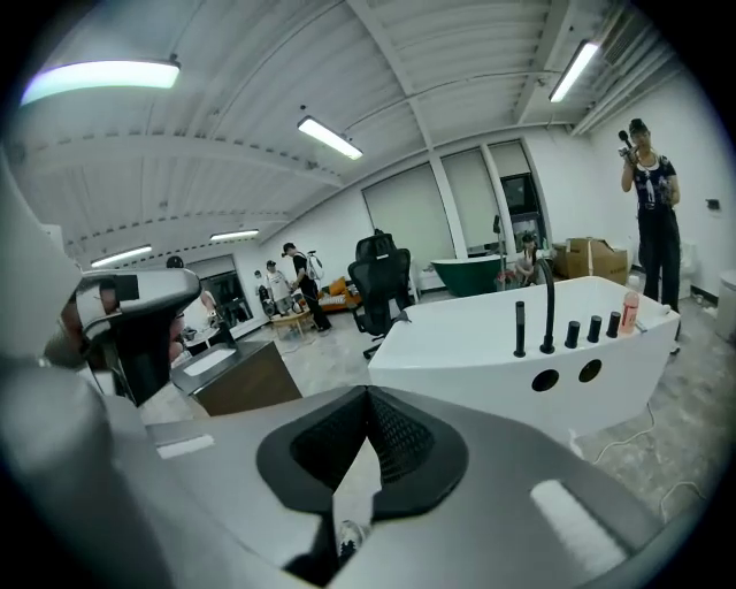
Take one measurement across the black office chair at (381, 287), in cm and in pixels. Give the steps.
Physical size ≈ 42.3 cm
Edge pixels: (357, 288), (408, 286)
Apparent size = √((408 − 357)² + (288 − 286)²) = 51 px
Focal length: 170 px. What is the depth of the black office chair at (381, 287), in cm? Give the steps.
Depth = focal length × physical size ÷ apparent size = 170 × 42.3 ÷ 51 = 141.0 cm
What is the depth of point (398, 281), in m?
1.371
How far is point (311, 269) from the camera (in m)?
2.727
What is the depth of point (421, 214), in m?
3.161
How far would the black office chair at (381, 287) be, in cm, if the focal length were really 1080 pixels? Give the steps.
Depth = focal length × physical size ÷ apparent size = 1080 × 42.3 ÷ 51 = 895.8 cm
